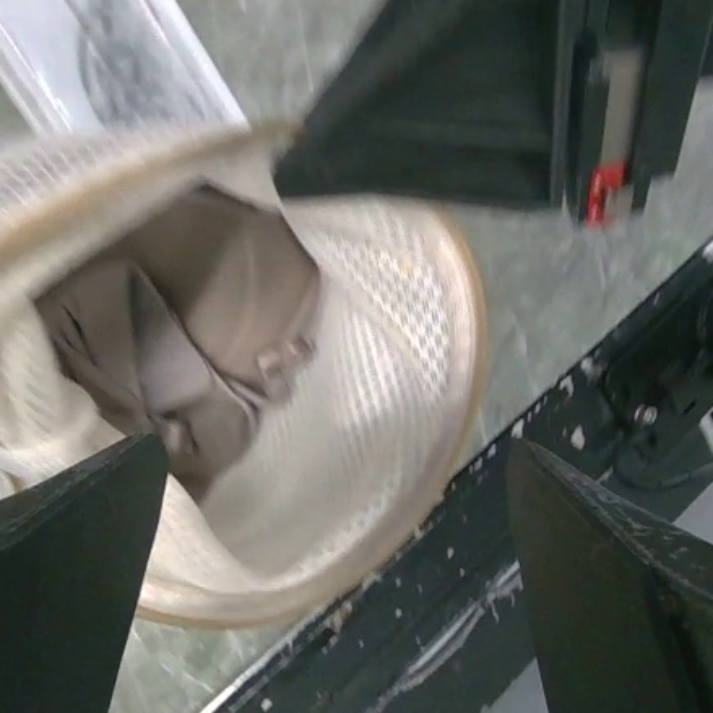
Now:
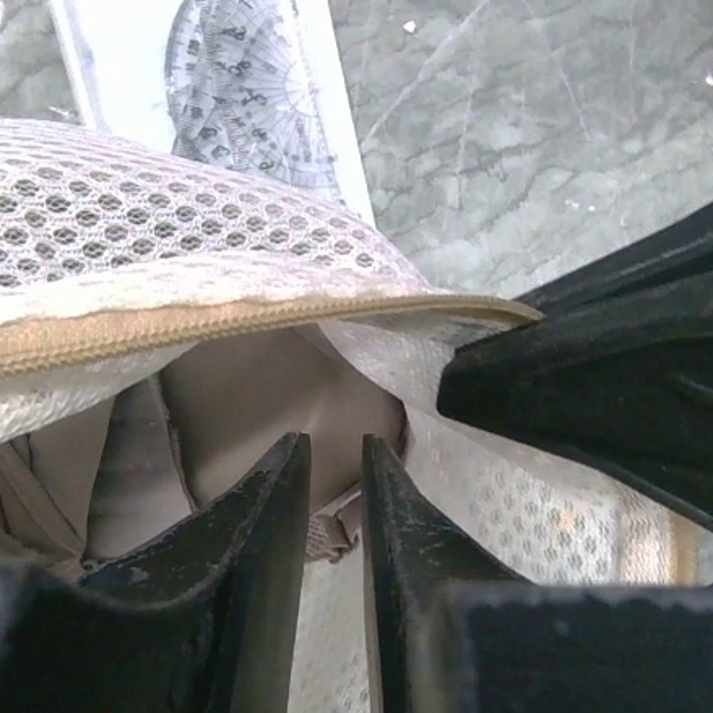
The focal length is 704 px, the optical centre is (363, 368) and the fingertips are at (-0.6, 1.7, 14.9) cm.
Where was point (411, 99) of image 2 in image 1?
[262, 52]
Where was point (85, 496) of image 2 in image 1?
[129, 367]
